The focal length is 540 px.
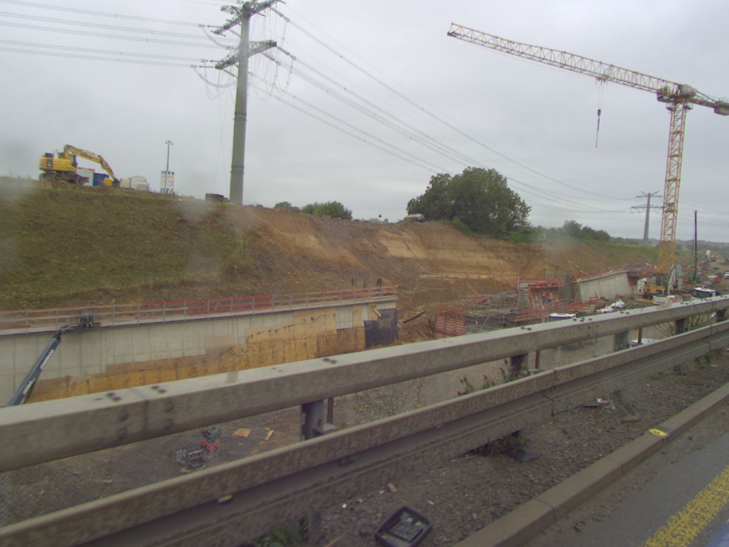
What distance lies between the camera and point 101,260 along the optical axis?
41870mm

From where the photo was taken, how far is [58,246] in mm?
40732

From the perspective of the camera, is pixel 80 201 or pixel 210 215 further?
pixel 210 215

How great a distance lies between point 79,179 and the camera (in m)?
53.9

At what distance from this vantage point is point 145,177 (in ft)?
232

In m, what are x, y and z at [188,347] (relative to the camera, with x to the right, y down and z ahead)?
(-13.29, 5.37, 39.65)

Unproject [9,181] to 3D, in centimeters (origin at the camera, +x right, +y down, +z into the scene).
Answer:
(-3323, -823, 4729)

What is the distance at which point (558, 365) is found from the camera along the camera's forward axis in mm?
21109

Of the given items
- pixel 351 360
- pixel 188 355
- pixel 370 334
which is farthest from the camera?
pixel 370 334

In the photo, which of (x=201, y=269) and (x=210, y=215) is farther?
(x=210, y=215)

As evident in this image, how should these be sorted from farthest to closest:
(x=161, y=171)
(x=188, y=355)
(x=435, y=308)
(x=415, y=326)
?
(x=435, y=308), (x=415, y=326), (x=161, y=171), (x=188, y=355)

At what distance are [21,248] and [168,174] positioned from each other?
2387 cm

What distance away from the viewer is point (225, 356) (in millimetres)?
41718

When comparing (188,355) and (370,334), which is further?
(370,334)

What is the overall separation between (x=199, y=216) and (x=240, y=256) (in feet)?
23.2

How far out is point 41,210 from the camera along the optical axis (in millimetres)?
43224

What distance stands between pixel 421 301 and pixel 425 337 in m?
12.4

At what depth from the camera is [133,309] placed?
1432 inches

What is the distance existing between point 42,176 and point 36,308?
26.3m

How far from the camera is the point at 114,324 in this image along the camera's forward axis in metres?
35.7

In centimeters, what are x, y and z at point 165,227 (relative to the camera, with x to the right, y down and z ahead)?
(-1893, -417, 4950)

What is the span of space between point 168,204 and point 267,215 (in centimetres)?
2151

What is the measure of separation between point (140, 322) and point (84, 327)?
421cm
